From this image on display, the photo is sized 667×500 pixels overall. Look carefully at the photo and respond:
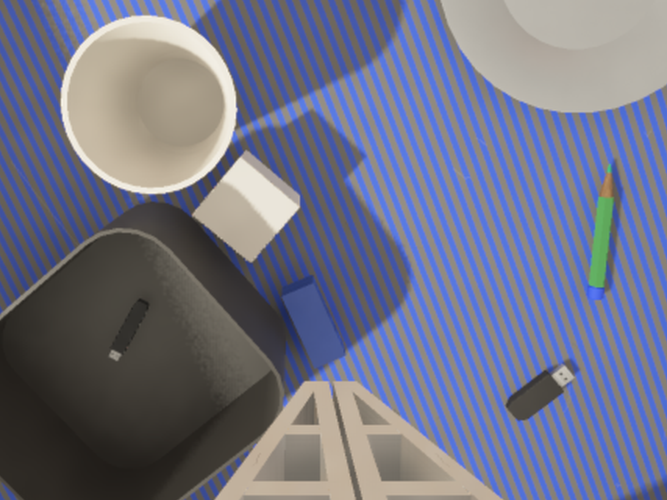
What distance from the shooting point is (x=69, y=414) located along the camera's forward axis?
1.570ft

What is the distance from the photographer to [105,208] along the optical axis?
0.447 metres

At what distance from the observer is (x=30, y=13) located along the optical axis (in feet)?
1.357

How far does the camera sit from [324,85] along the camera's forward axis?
1.432ft

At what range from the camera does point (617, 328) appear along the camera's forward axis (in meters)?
0.490

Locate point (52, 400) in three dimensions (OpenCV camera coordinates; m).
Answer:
(-0.205, 0.110, 0.475)

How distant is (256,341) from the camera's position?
0.388m

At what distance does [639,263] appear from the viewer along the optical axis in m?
0.479

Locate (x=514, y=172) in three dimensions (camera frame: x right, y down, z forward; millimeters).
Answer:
(123, -53, 458)

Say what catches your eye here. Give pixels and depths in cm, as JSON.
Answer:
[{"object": "plug", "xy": [128, 328], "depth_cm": 45.8}, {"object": "cup", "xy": [149, 103], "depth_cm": 42.8}, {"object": "pencil", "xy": [602, 238], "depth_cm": 46.2}, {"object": "block", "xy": [247, 207], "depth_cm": 40.5}, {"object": "bin", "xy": [131, 410], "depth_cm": 48.0}]

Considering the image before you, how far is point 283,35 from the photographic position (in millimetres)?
427
